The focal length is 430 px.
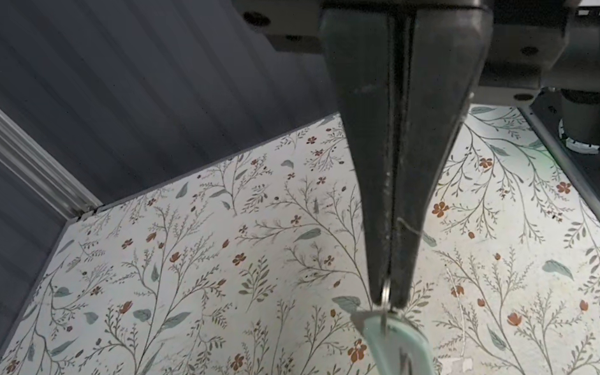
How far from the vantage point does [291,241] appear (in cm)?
52.9

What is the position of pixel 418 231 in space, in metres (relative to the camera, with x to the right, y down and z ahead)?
(0.034, 0.012, 0.117)

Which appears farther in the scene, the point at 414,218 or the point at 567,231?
the point at 567,231

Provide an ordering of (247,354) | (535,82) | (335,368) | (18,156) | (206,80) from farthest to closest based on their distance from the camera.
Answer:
(18,156) → (206,80) → (247,354) → (335,368) → (535,82)

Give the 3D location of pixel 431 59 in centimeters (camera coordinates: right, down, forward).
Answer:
(3.5, -3.1, 10.6)

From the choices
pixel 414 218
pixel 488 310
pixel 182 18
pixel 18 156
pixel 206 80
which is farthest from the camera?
pixel 18 156

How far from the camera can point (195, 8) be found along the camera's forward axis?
0.651 m

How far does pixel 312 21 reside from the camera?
12.7 centimetres

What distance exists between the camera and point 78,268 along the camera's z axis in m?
0.696

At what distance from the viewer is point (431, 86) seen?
10.8cm

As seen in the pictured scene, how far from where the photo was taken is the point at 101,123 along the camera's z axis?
0.776 meters

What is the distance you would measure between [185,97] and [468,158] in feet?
1.536

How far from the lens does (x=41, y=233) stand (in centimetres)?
80.2

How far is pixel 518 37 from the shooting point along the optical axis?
0.127 metres

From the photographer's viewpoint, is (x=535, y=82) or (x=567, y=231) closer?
(x=535, y=82)

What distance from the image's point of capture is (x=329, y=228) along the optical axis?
0.512m

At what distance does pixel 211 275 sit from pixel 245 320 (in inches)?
3.64

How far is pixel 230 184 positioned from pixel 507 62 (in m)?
0.556

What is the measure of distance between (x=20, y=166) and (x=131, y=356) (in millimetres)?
419

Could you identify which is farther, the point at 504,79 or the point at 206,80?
the point at 206,80

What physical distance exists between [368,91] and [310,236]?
412mm

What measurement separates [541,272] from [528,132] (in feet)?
0.590

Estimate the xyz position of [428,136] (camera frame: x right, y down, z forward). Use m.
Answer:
(0.035, -0.013, 0.111)
